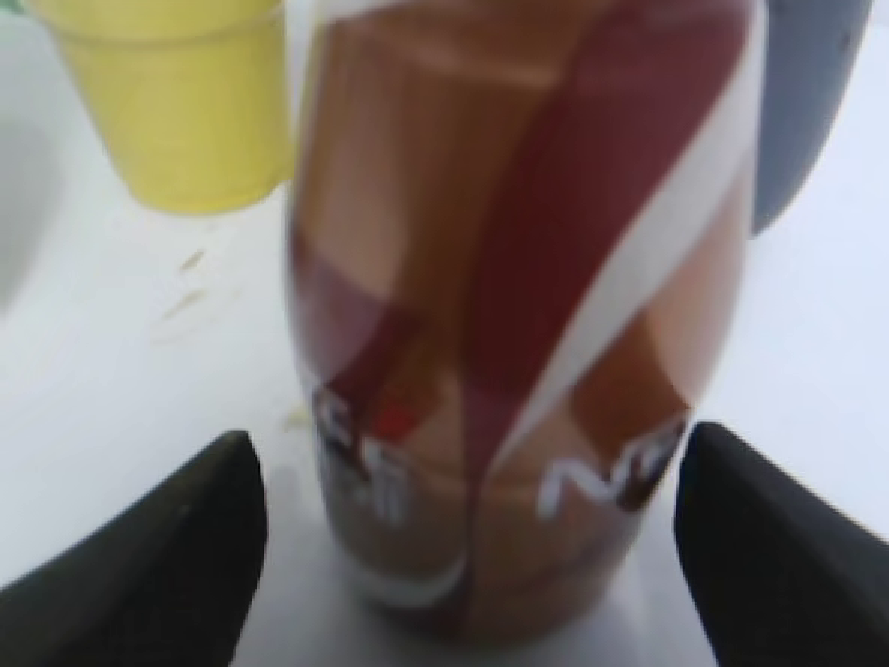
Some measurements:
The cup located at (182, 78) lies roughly eleven centimetres from the fingertips.
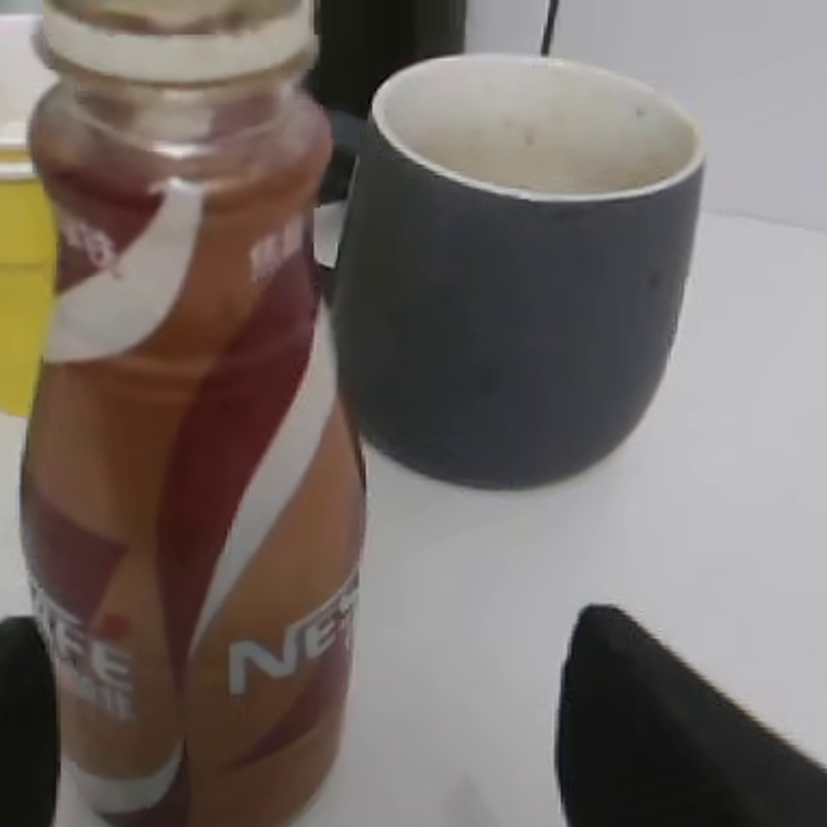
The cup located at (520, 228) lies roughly fourteen centimetres from the fingertips.
